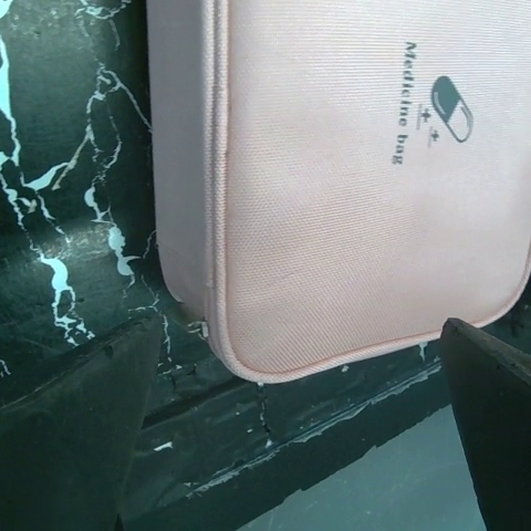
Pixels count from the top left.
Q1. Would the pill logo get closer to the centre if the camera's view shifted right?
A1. Yes.

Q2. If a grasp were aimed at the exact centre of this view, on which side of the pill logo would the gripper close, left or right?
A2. Left.

